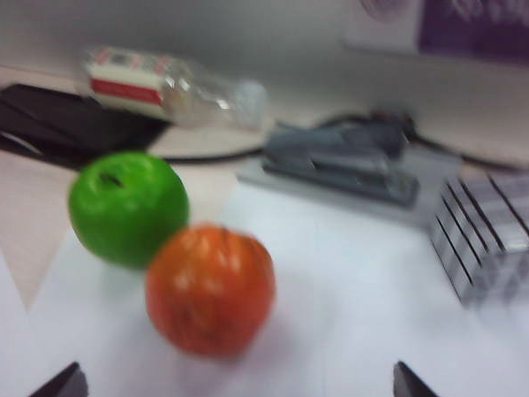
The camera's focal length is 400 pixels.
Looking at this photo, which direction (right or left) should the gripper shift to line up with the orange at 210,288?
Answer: Left.
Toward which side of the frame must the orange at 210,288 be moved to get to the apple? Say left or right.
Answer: Left.
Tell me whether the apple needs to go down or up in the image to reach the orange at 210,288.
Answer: Down.
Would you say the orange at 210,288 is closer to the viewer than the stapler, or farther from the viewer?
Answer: Closer.
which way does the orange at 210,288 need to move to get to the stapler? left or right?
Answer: Right.
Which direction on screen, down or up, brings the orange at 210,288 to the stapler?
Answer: Up.
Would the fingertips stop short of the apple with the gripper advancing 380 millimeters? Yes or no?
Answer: No.
